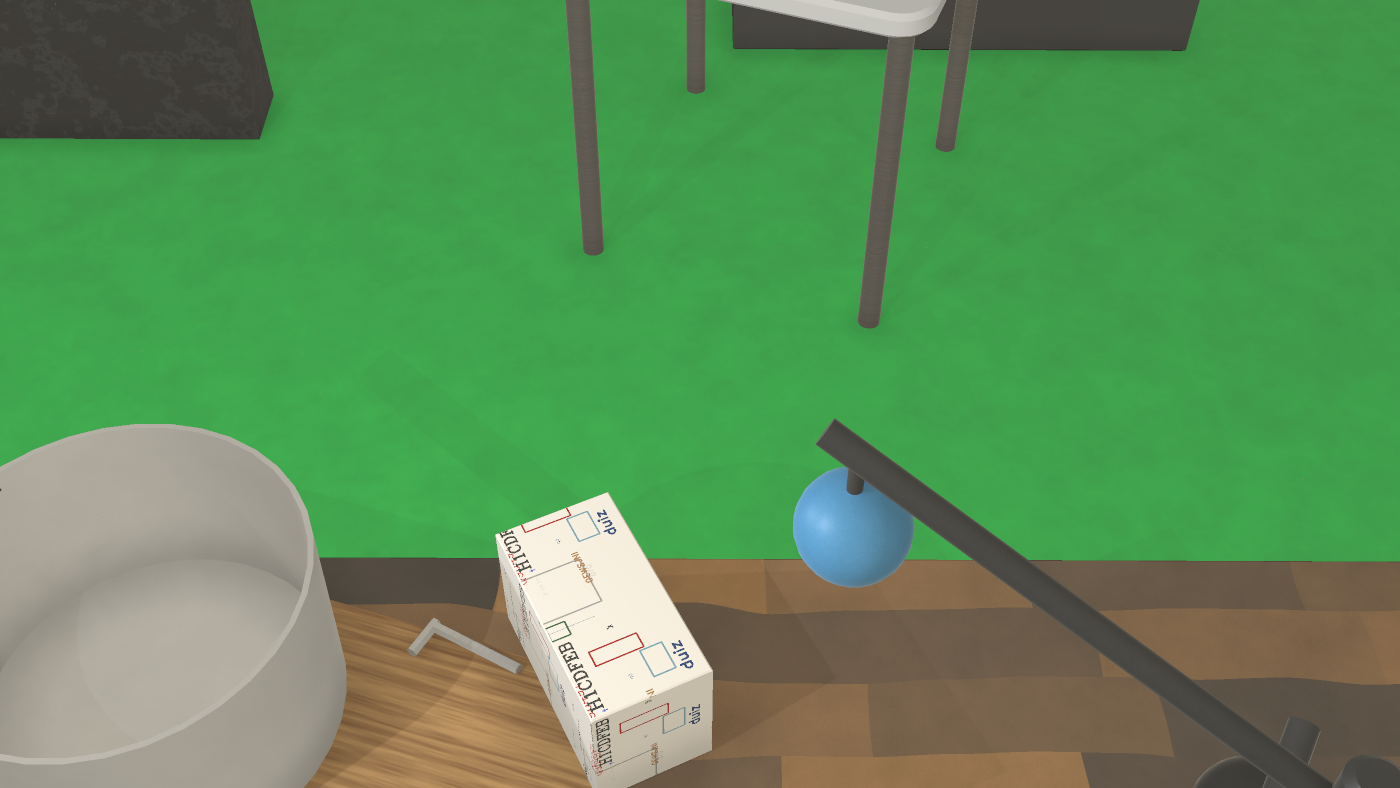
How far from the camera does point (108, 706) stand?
820 mm

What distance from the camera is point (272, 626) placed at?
0.855 m

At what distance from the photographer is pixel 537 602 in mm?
777

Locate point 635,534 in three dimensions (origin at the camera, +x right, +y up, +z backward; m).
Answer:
(-0.072, -0.157, -1.717)

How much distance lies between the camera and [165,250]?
6.677ft

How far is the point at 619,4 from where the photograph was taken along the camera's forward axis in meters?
2.430

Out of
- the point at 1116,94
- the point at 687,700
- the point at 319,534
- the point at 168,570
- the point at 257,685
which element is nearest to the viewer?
the point at 257,685

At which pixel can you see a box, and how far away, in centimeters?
[606, 643], 76.1 centimeters

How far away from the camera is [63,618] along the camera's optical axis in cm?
85.8

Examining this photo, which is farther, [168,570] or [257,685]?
[168,570]

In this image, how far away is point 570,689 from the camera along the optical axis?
75.4 cm

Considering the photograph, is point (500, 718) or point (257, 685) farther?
point (500, 718)

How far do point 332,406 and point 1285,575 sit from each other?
1.240 m

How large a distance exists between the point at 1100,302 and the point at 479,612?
1.299 meters

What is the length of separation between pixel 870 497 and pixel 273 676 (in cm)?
47.1

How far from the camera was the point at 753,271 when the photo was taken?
79.15 inches

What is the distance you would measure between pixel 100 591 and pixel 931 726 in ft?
1.543

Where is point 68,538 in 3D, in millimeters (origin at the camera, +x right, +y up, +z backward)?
(-345, -79, -841)
